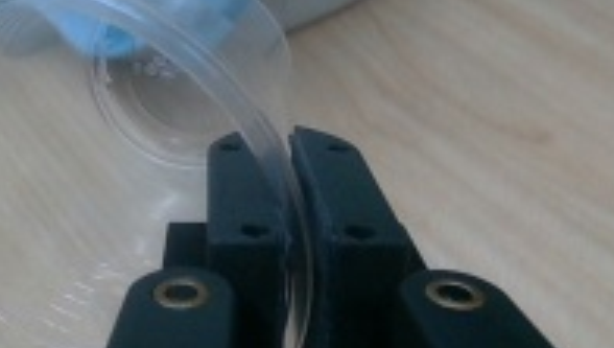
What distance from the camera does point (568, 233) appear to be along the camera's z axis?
249 mm

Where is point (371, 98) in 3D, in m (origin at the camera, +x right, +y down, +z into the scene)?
(0.025, -0.030, 0.281)

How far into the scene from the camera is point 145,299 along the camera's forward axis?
0.231 feet

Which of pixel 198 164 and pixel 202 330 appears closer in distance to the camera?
pixel 202 330

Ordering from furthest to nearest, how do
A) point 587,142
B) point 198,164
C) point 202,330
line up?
point 587,142
point 198,164
point 202,330

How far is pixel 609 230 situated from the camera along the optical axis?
25.0cm

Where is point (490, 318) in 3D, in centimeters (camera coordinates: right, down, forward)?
(1.8, 1.4, 7.1)

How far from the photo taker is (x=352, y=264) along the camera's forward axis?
0.080m

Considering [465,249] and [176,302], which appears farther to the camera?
[465,249]

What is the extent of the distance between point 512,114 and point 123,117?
162mm

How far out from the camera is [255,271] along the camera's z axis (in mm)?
80

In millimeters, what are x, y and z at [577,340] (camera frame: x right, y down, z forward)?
(82, 51, 225)

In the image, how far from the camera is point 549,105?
28.5cm

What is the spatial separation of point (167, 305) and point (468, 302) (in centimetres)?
3.1

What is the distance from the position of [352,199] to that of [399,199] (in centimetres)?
16.5

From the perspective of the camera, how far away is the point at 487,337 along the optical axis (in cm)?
6.8

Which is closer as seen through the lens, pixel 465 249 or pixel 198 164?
pixel 198 164

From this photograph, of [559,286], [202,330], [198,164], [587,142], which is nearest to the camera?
[202,330]

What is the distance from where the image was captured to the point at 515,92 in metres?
0.288

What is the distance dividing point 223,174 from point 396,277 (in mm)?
29

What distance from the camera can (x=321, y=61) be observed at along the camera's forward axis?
0.293m

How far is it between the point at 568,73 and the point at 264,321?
0.248m

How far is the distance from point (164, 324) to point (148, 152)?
12.1cm
